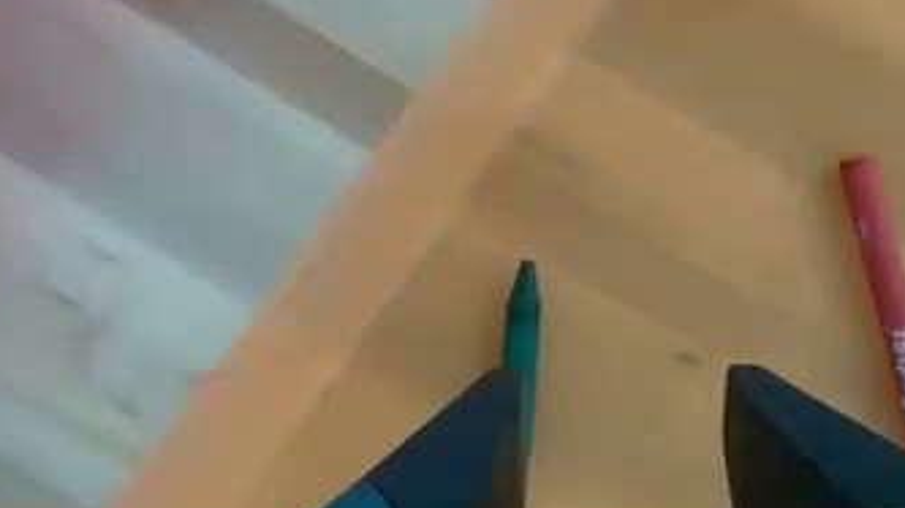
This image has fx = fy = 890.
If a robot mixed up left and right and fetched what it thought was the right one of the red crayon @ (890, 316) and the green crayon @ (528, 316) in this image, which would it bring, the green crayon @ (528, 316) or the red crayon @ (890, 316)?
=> The green crayon.
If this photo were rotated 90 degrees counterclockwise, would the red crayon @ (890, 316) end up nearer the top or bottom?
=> Top.
